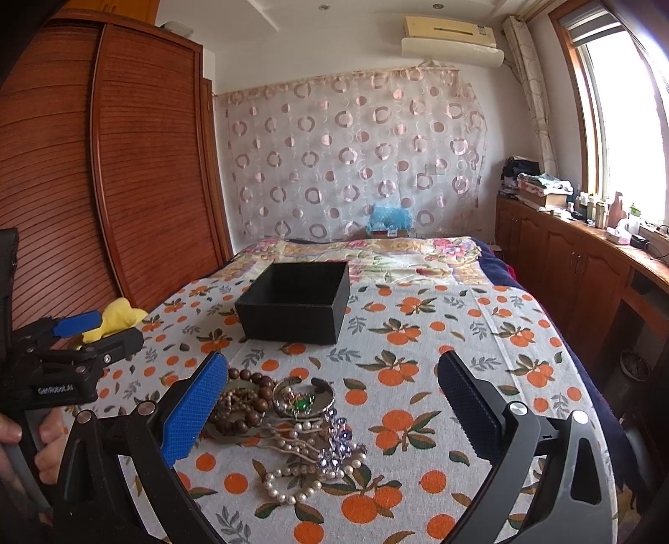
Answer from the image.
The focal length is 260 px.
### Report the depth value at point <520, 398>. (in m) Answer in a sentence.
The camera is separated from point <520, 398> by 0.19 m.

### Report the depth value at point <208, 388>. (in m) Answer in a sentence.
The camera is separated from point <208, 388> by 0.09 m.

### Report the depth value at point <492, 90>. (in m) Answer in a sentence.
The camera is separated from point <492, 90> by 1.42 m.

